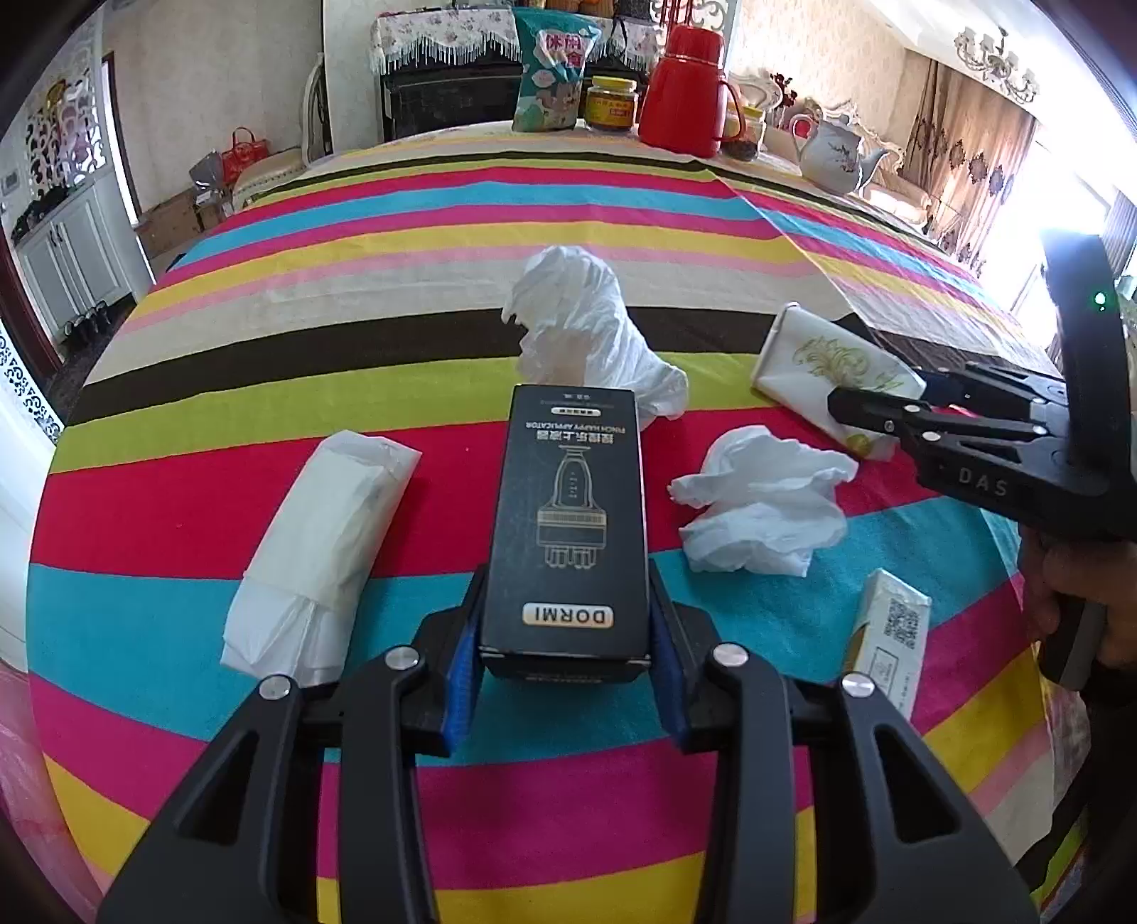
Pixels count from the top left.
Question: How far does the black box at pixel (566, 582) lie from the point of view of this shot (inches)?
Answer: 3.9 in.

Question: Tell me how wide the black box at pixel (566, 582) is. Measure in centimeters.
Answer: 3.7 cm.

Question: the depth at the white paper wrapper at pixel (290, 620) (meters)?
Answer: 0.099 m.

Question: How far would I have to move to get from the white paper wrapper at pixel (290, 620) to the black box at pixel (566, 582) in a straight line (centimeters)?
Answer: 7.8 cm.

